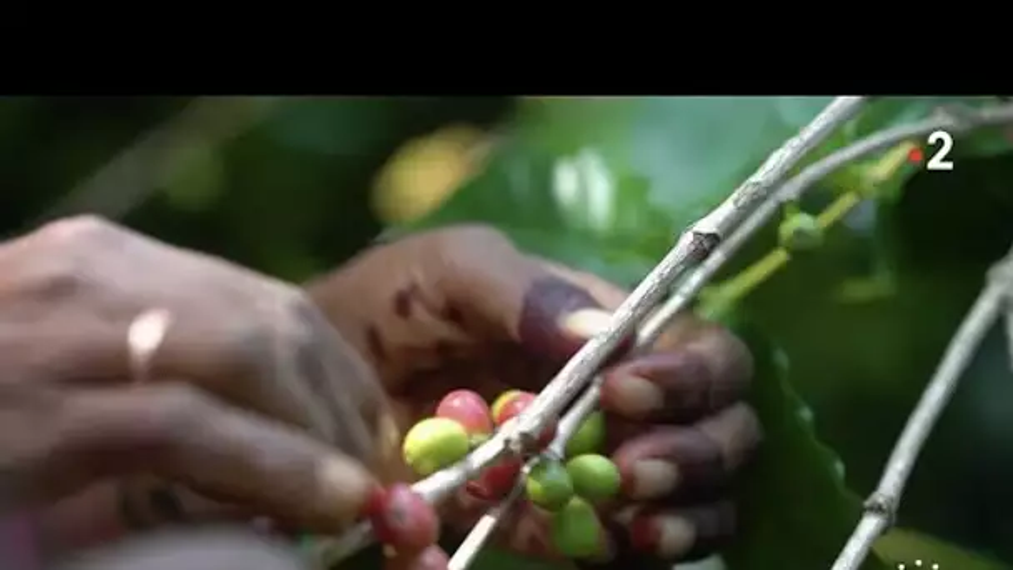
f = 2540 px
Distance from the green coffee cherry at (435, 445) to the coffee cherry at (405, 520) in cm? Round it. Answer in a sentence.
Answer: They're about 2 cm apart.
Depth of the cluster of coffee berries at (543, 477) from the viewer in cm? Round it. Tell me briefly.
Answer: Close to 57 cm.
How long is it, the cluster of coffee berries at (543, 477) in cm? Round it. Answer in a sentence.
Answer: My estimate is 4 cm.
Is the green coffee cherry at (435, 445) more than 3 cm in width?
Answer: No
